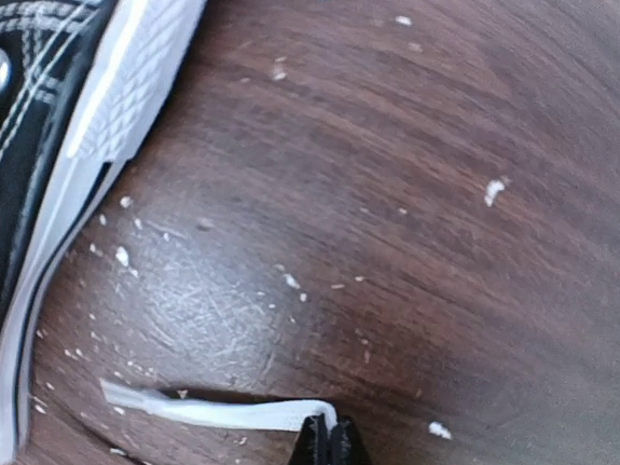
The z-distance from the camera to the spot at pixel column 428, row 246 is 3in.
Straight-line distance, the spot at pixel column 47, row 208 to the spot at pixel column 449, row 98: 4in.
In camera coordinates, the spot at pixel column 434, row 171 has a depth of 3in.
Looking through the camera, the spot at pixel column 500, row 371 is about 3in away.
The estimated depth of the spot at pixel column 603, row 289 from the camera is 3in.
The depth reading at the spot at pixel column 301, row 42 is 3in.
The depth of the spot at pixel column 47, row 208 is 3in.
